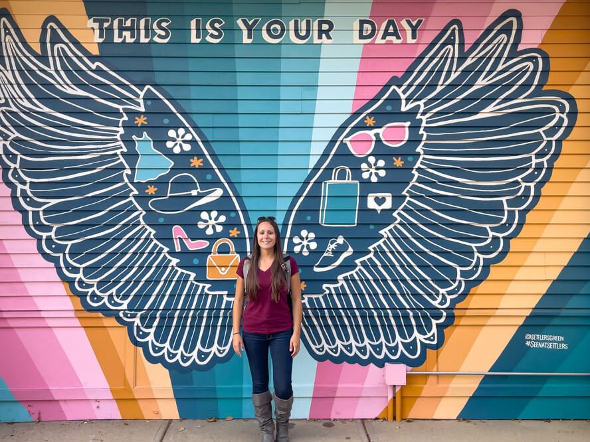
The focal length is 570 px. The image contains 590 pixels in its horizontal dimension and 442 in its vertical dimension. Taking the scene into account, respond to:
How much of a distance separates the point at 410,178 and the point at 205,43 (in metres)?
2.10

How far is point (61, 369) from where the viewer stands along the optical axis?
4.69 m

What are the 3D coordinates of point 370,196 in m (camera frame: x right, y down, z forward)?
(0.64, -0.22, 4.85)

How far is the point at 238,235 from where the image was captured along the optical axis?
477 cm

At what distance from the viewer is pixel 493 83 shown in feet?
16.1

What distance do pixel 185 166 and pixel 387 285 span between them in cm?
198

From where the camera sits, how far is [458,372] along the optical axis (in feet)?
16.0

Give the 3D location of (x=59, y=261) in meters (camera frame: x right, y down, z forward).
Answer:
(-1.98, 0.34, 4.69)

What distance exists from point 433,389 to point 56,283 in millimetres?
3277

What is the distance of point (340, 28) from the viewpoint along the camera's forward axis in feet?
15.8

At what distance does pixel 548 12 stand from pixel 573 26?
0.24 m

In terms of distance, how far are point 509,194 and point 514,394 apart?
168 centimetres

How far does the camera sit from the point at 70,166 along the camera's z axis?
15.4ft

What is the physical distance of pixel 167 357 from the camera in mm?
4746

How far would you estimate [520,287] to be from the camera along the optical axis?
4.92 m

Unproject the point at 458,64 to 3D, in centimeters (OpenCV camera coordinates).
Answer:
(140, -136, 488)

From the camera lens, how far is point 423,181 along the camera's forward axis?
4.88 metres

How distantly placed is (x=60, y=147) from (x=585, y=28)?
460cm
